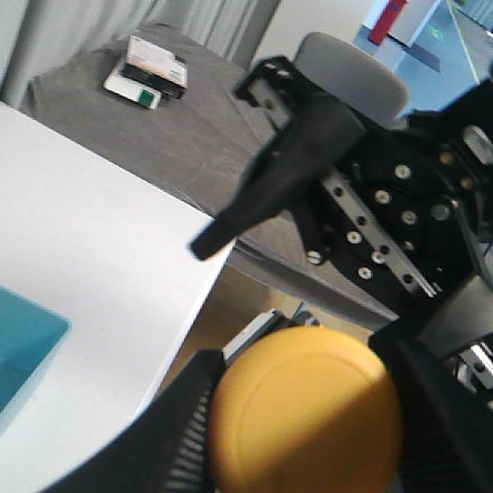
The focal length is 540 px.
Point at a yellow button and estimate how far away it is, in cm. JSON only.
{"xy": [307, 419], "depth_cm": 9.8}
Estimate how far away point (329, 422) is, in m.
0.098
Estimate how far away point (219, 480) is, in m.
0.096
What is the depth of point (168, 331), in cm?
80.1
